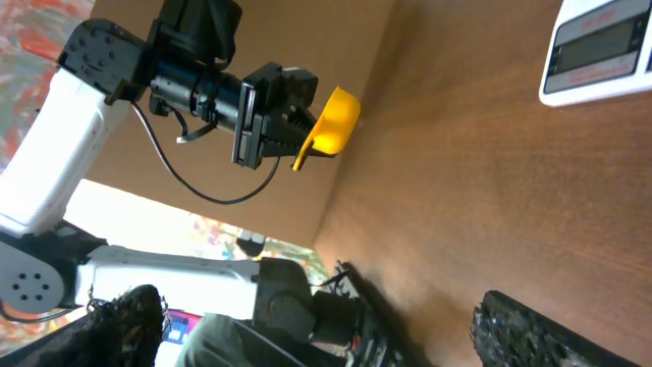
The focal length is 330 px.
1. Estimate, in the real 3D scene, the distance from point (546, 66) to point (488, 284).
roughly 18.4 centimeters
2. Estimate, in the real 3D scene, the distance from point (306, 75) to point (523, 149).
roughly 24.3 centimeters
3. Estimate, in the real 3D scene, the distance from point (524, 55) to point (465, 334).
roughly 27.0 centimeters
